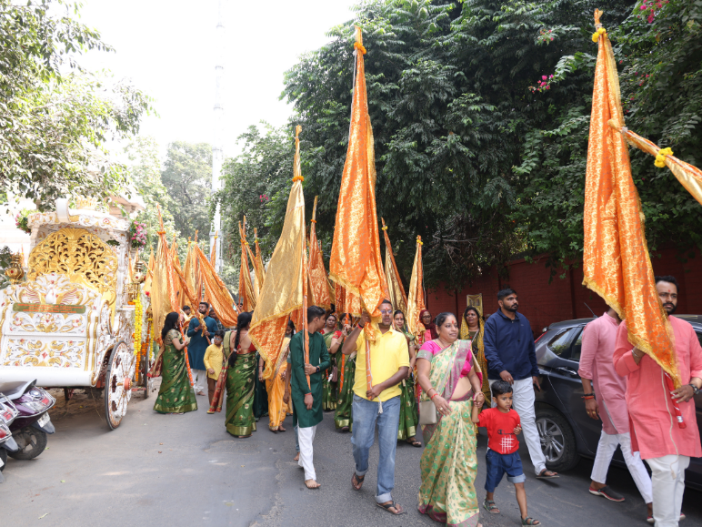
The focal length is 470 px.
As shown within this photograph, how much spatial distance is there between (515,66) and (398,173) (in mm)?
2578

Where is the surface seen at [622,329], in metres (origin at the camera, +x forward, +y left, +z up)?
(3.25, -1.88, -0.46)

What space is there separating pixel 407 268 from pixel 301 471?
8206 mm

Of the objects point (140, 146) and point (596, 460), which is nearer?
point (596, 460)

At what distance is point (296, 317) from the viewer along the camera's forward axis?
5618mm

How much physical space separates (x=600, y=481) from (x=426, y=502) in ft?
5.36

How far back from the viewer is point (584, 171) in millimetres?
6331

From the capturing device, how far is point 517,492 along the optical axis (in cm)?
359

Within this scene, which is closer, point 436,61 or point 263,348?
point 263,348

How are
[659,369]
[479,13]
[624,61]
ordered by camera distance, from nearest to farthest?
[659,369]
[624,61]
[479,13]

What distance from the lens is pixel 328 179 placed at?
30.3ft

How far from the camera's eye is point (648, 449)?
9.47 feet

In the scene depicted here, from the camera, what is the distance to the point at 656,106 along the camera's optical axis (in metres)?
5.61

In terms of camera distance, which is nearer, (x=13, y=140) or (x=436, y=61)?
(x=13, y=140)

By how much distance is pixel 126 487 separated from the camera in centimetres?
433

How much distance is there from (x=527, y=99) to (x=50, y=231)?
8179 mm

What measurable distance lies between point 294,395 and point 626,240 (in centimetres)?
315

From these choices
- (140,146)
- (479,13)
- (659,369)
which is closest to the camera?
(659,369)

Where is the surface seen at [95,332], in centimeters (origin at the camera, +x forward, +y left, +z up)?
(592, 328, -88)

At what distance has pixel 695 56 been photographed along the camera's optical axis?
207 inches

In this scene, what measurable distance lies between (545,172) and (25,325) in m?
7.44

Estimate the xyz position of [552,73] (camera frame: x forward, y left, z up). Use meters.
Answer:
(7.85, -3.37, 3.18)

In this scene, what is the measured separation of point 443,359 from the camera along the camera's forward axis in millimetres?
3726
